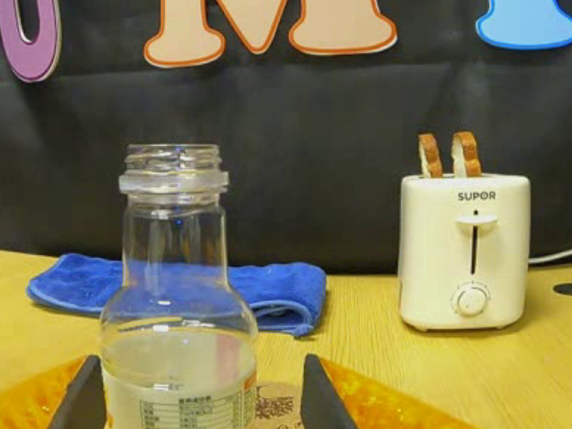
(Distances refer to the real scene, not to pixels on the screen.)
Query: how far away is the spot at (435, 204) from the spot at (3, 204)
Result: about 0.730 metres
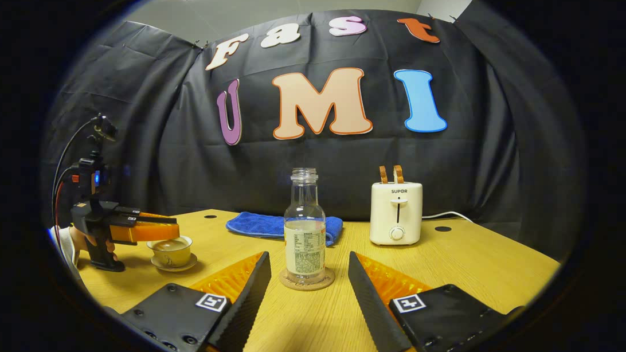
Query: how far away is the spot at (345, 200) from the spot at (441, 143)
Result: about 0.423 metres
